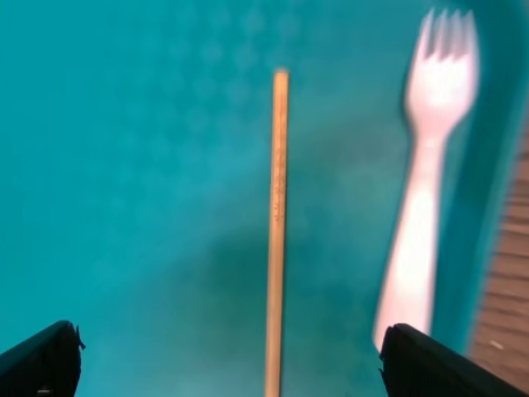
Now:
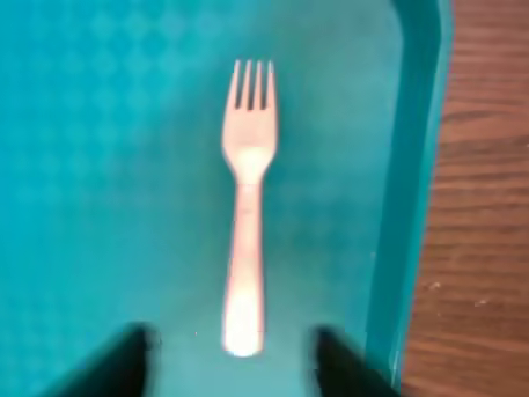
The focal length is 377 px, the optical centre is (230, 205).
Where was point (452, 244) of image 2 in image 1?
[521, 298]
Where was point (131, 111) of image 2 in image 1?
[197, 98]
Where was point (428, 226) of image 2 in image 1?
[493, 271]
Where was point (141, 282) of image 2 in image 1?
[162, 279]
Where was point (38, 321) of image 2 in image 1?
[41, 303]
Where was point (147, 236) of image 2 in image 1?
[181, 229]
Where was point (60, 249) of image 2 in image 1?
[87, 227]
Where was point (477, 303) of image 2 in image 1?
out of view
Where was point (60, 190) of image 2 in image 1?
[105, 165]
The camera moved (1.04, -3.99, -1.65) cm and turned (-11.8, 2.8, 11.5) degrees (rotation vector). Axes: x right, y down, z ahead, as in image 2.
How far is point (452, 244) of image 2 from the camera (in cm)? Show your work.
Match in image 1: (521, 298)
Lens distortion: small
With the camera's turn undone = (521, 298) rotated by (11.8, -2.8, -11.5) degrees = (494, 163)
Disparity in y = 163 - 244 = -81 px
Pixels from centre = 163 - 205 = -42 px
Depth = (focal length * move down - pixels from centre * move ahead) / disparity = (377 * (-3.99) - (-42) * (-1.65)) / (-81) = (-1504.23 - 69.3) / (-81) = -1573.53 / (-81) = 19.4 cm
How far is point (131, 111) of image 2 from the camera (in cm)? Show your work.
Match in image 1: (197, 98)
Lens distortion: small
With the camera's turn undone = (197, 98) rotated by (11.8, -2.8, -11.5) degrees = (144, 19)
Disparity in y = 19 - 111 = -92 px
Pixels from centre = 19 - 205 = -186 px
Depth = (focal length * move down - pixels from centre * move ahead) / disparity = (377 * (-3.99) - (-186) * (-1.65)) / (-92) = (-1504.23 - 306.9) / (-92) = -1811.13 / (-92) = 19.7 cm
